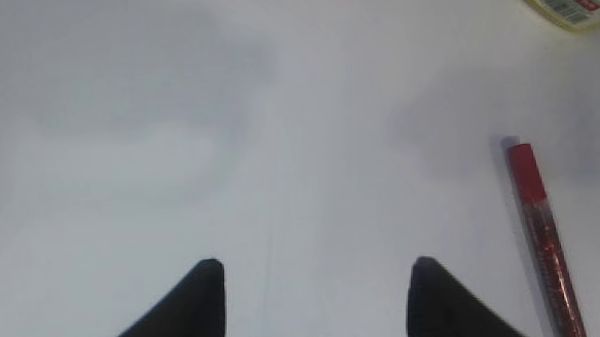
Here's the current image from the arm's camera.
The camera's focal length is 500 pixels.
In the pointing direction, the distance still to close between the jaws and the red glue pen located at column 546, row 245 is 15 cm.
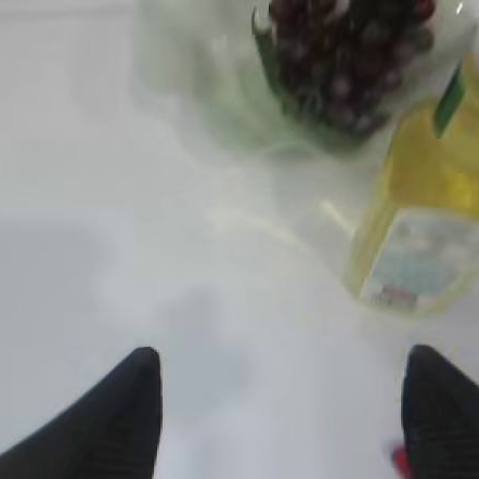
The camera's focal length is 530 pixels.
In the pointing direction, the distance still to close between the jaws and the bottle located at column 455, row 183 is 9 cm.
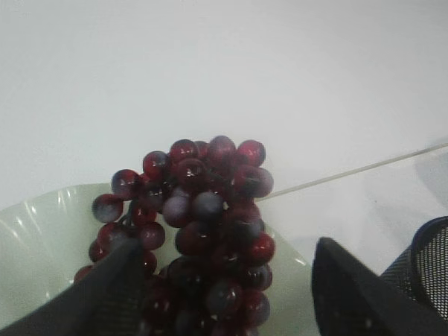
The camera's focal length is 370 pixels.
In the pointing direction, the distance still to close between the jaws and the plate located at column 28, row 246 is 8 cm.
